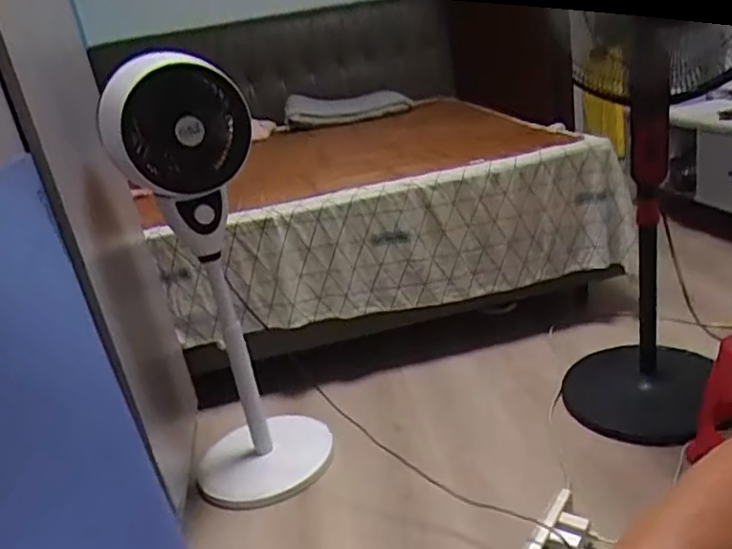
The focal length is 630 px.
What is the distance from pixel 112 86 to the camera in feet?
3.642

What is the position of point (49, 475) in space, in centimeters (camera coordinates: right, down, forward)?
(-38.5, 24.6, 80.2)

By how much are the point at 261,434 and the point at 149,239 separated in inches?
21.77

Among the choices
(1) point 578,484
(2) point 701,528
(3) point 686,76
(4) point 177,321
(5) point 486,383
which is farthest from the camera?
(4) point 177,321

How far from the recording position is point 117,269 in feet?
4.342

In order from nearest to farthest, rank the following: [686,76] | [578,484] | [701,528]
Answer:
[701,528] → [686,76] → [578,484]

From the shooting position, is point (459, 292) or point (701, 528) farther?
point (459, 292)

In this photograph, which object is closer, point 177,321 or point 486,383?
point 486,383

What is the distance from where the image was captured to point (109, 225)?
4.214 feet

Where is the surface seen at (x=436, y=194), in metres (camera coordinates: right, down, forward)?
(0.184, -0.207, 1.624)

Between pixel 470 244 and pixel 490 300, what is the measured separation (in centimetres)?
16.6

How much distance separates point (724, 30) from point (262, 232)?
42.88 inches

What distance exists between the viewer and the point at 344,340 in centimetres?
171.0

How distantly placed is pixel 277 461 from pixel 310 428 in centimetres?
10.2

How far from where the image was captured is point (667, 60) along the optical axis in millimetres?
1042

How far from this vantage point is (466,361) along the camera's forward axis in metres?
1.582

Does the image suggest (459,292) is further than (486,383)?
Yes

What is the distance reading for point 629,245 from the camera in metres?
1.680

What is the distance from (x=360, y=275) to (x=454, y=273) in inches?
9.76

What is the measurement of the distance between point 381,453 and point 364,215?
2.004ft

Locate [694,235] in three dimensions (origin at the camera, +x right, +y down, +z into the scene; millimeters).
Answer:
(1062, -126, 1966)

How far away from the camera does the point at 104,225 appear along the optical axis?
1.267 m

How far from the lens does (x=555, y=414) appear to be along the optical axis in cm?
134.7
